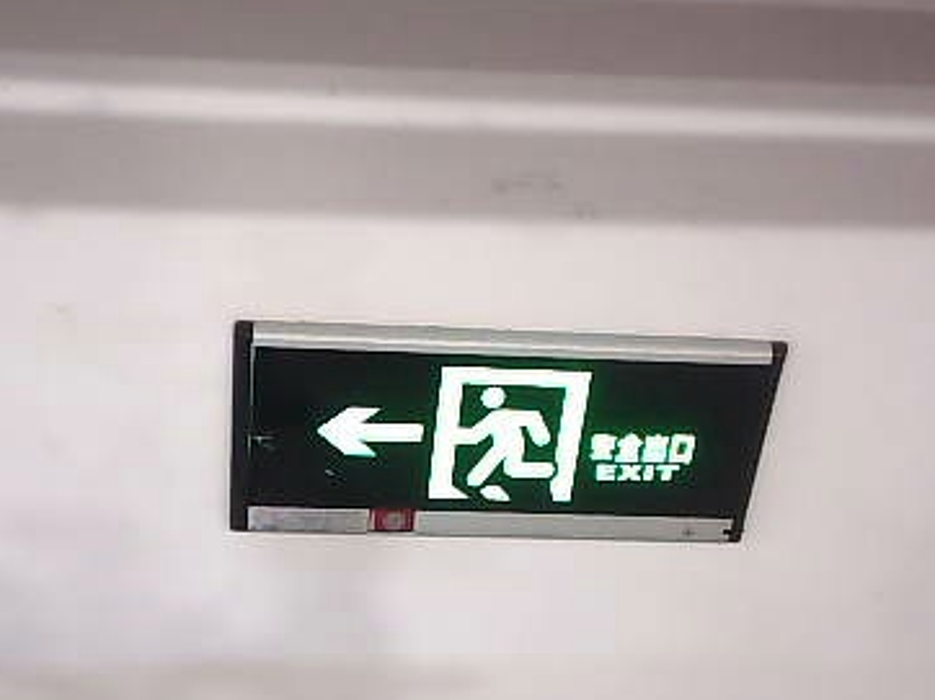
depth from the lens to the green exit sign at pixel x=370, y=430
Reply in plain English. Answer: The distance between the lens and the green exit sign at pixel x=370, y=430 is 81.0 centimetres.
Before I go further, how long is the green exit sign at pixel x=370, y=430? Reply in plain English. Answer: At full length, the green exit sign at pixel x=370, y=430 measures close to 37.2 centimetres.
